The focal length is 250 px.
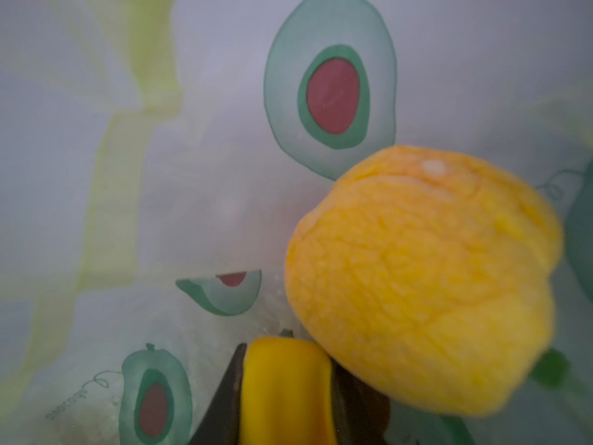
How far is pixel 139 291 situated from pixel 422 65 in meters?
0.19

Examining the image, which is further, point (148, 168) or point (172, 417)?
point (148, 168)

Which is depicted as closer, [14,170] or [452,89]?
[452,89]

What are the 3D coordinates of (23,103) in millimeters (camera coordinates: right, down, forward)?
(-269, -110, 229)

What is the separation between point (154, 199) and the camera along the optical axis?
0.506ft

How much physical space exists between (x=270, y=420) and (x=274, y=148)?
11.4cm

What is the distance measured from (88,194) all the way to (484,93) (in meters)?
0.24

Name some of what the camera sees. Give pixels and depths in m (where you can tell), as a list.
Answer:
- smooth yellow toy fruit (283,404): 0.072 m
- larger wrinkled orange-yellow toy fruit (422,277)

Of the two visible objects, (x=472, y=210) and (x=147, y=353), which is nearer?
(x=472, y=210)

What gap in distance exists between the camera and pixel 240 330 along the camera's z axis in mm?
120

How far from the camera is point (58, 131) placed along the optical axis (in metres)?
0.20

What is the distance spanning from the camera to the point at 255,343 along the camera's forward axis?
83 mm

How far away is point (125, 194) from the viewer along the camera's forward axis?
0.533ft

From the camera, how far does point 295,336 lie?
0.11 meters

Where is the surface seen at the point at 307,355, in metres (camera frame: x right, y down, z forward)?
(0.003, 0.040, 0.081)

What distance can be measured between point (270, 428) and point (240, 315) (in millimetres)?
58

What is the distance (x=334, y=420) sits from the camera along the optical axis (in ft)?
0.24

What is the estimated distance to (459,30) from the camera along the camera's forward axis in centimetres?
12.8
